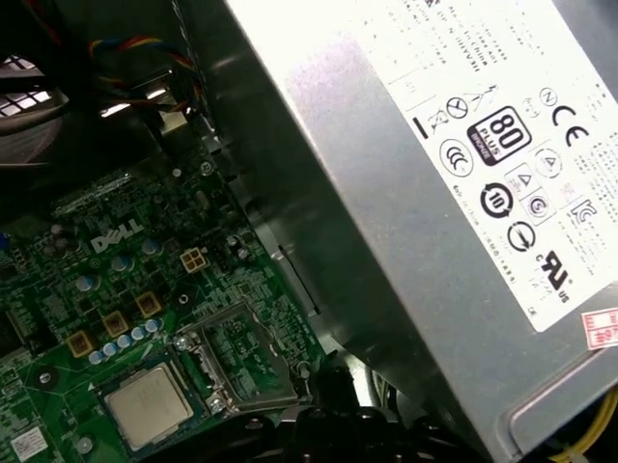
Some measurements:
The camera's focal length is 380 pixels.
Q: Tell me how wide the cpu is.
A) 3.3 cm
B) 2.1 cm
A: A
Q: Which has more distance from the camera: the cpu or the power supply?
A) the cpu
B) the power supply
A: A
